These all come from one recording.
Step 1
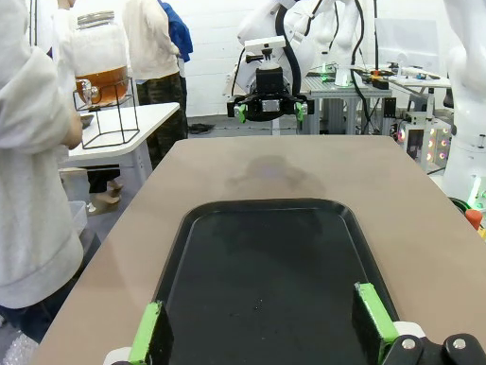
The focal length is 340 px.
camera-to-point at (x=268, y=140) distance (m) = 0.883
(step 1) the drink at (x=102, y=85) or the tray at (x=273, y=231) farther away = drink
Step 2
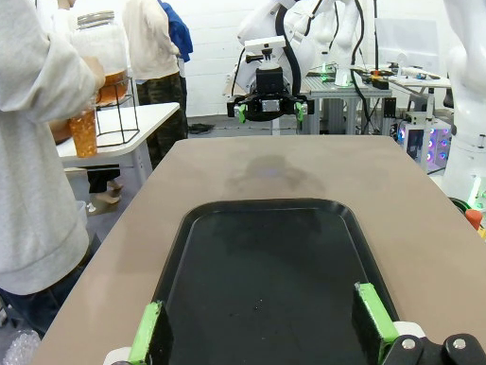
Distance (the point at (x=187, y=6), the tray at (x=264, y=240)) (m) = 3.754
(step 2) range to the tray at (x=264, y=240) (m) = 0.479
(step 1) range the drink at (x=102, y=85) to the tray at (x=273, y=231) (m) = 0.648
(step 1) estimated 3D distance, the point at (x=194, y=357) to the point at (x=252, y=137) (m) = 0.680
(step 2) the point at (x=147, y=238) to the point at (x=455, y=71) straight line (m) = 0.761
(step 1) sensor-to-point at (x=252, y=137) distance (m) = 0.913
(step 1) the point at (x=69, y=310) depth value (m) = 0.365
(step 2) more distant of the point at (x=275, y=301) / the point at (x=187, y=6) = point at (x=187, y=6)
